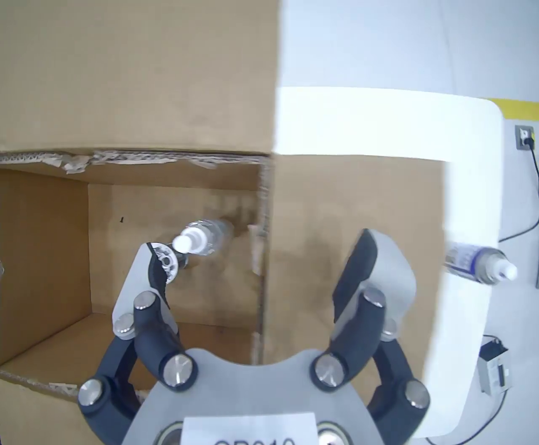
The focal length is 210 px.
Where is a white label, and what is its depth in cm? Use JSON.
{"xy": [250, 430], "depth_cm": 4.6}
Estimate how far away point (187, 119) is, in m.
0.144
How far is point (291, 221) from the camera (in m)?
0.150
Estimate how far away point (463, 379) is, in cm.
32.5
